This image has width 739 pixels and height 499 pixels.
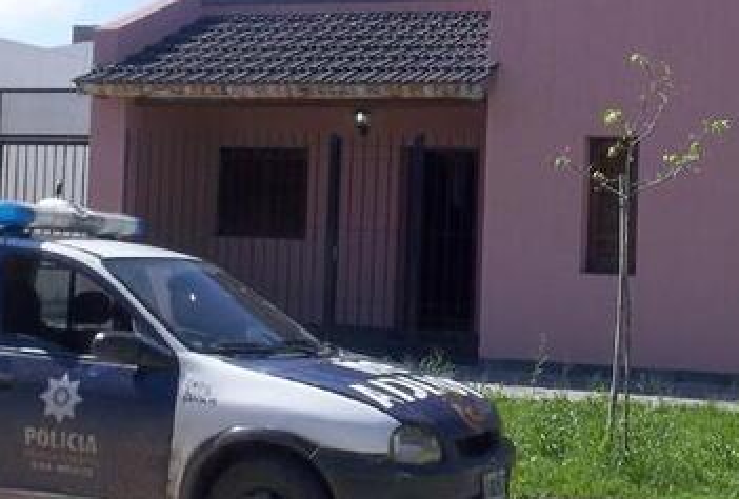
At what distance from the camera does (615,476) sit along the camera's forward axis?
935 cm

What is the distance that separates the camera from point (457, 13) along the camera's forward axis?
17.2m

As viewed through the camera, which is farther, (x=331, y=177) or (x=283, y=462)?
(x=331, y=177)

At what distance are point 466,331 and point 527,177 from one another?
2216mm

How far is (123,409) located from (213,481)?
0.59 metres

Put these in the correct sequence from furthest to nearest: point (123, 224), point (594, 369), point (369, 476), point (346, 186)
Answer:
point (346, 186), point (594, 369), point (123, 224), point (369, 476)

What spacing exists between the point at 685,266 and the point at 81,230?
24.6 feet

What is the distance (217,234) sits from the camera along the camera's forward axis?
18745 millimetres

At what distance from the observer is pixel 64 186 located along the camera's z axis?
63.6 ft

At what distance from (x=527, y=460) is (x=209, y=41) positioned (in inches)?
357

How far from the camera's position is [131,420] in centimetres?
751

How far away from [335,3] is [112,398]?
11.0m

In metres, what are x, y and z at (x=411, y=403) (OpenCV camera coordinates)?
(0.21, 0.76, 7.38)

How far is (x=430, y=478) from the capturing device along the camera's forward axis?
713 cm

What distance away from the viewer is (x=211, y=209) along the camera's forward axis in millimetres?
18724

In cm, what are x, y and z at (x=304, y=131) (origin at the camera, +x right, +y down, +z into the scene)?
(-79, -143, 1806)

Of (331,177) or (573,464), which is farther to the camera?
(331,177)

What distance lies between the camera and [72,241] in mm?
8351

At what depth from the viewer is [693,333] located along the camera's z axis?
47.7 ft

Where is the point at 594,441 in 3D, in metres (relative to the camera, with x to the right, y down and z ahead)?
(1.54, 1.31, 10.14)

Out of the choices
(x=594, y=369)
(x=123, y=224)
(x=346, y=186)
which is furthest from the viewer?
(x=346, y=186)

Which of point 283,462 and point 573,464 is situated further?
point 573,464

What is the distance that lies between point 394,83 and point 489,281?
2.27m
